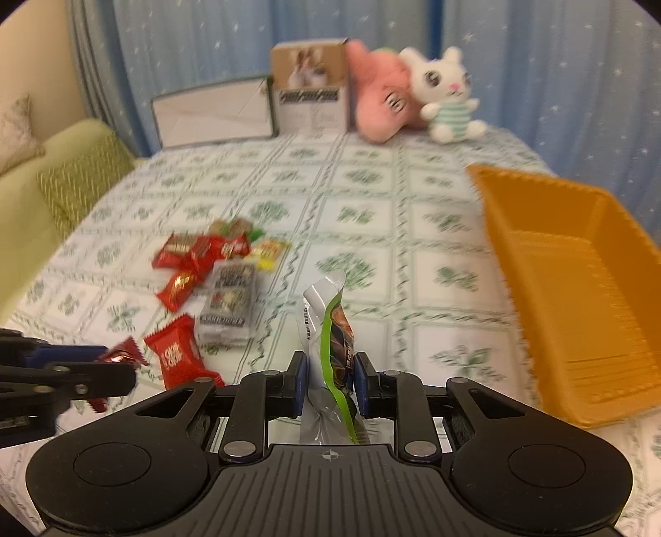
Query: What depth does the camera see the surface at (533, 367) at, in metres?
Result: 0.186 metres
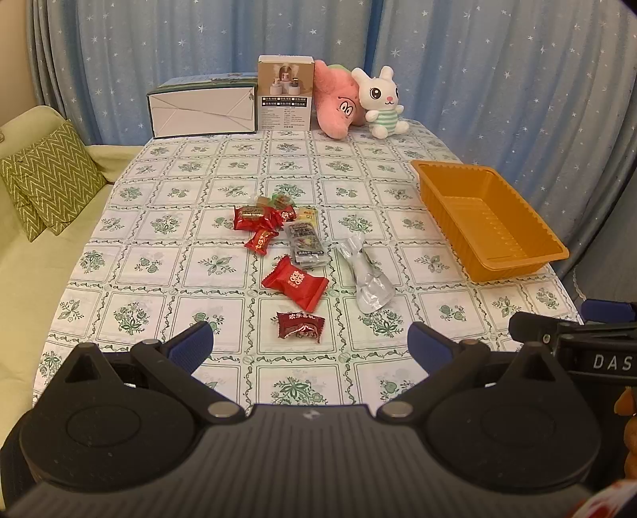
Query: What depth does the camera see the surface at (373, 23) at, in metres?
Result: 0.681 metres
